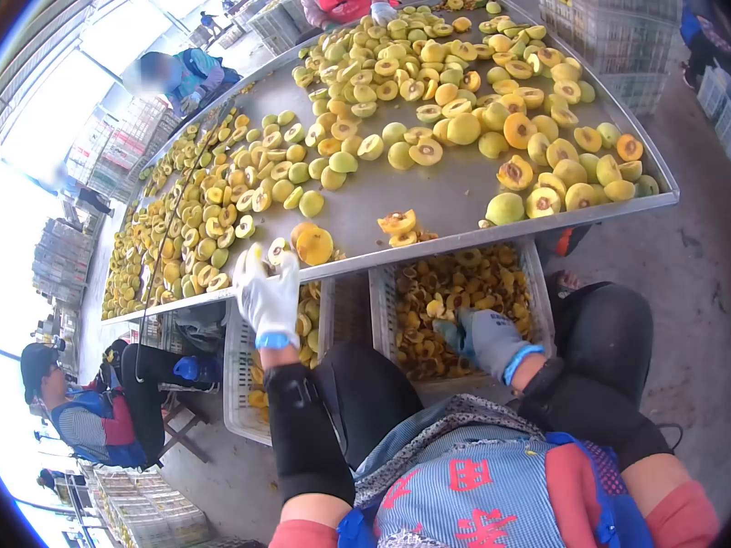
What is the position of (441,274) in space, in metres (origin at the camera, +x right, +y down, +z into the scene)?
(0.183, 0.003, 0.669)

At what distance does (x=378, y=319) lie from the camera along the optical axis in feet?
1.917

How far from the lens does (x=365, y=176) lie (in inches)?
22.55

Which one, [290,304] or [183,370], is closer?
[290,304]

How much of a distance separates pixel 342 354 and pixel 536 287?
391 millimetres

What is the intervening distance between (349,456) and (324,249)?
0.367 meters

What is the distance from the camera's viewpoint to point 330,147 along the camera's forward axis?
61.1 centimetres

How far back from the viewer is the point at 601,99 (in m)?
0.352

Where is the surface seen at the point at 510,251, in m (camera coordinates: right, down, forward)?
(0.357, -0.054, 0.632)

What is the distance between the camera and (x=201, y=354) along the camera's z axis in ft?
3.392

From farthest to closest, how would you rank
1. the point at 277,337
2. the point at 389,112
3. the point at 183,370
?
the point at 183,370 → the point at 389,112 → the point at 277,337

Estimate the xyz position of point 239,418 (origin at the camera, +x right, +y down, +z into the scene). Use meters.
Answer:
(-0.390, 0.442, 0.721)

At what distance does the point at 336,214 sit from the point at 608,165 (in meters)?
0.517

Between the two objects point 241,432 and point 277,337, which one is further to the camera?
point 241,432

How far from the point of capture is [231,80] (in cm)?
127.5

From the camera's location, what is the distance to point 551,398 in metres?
0.256

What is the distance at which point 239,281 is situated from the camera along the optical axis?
40.7cm

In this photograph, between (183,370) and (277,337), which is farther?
(183,370)

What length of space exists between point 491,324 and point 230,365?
2.380ft

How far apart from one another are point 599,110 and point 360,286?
79.3 cm

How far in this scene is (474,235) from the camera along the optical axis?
0.371 m

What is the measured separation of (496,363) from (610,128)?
50.4 centimetres

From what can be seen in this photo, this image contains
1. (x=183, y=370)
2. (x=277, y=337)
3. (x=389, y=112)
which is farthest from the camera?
(x=183, y=370)
